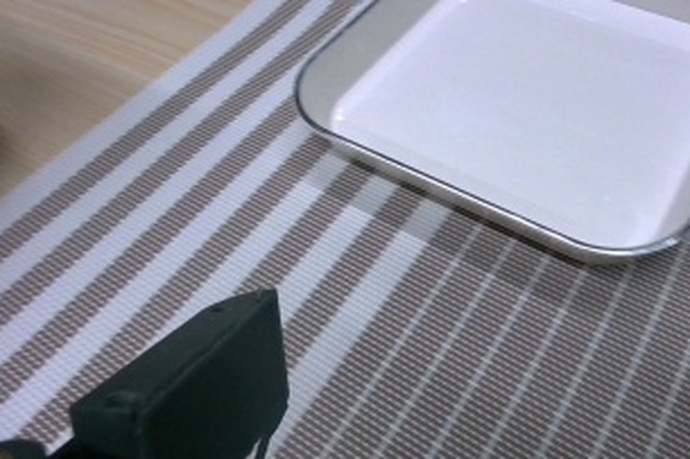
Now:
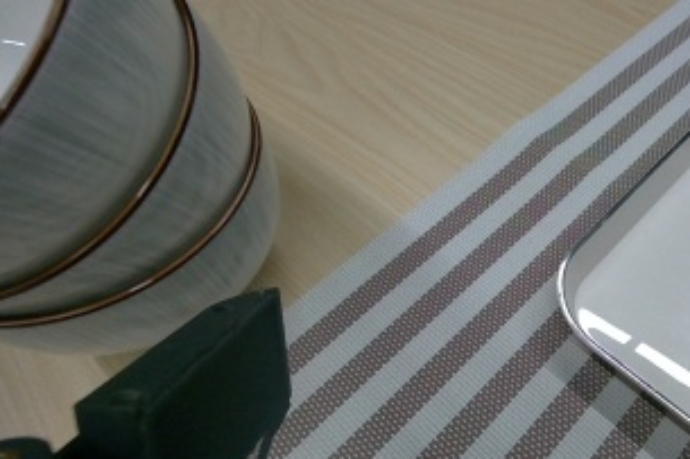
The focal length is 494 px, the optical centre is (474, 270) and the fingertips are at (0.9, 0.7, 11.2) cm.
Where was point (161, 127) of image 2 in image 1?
out of view
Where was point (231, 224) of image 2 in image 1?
out of view
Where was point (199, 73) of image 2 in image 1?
out of view
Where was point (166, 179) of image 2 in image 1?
out of view
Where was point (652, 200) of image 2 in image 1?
[411, 17]
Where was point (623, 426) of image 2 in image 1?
[381, 214]
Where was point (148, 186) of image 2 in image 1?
out of view
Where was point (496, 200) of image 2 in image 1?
[256, 49]
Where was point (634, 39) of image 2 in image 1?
out of view
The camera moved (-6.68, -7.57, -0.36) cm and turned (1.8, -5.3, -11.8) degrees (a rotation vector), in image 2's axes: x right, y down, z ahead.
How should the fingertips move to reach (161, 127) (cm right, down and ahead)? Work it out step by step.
Same point in image 1: out of view, so can't triangulate
Depth ~ 12.3 cm
Right of the camera = (x - centre x) * depth / focal length = (161 - 474) * 12.3 / 494 = -7.8 cm
Down from the camera = (y - centre y) * depth / focal length = (127 - 270) * 12.3 / 494 = -3.6 cm
From the fingertips = (right, down, depth) - fingertips = (-7.8, -3.6, 12.3) - (0.9, 0.7, 11.2) = (-8.7, -4.3, 1.1) cm
Is that point where the fingertips would close? no
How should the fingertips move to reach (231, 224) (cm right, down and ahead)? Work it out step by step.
Same point in image 1: out of view, so can't triangulate
Depth ~ 15.3 cm
Right of the camera = (x - centre x) * depth / focal length = (231 - 474) * 15.3 / 494 = -7.5 cm
Down from the camera = (y - centre y) * depth / focal length = (224 - 270) * 15.3 / 494 = -1.4 cm
From the fingertips = (right, down, depth) - fingertips = (-7.5, -1.4, 15.3) - (0.9, 0.7, 11.2) = (-8.4, -2.1, 4.1) cm
Is that point where the fingertips would close? no
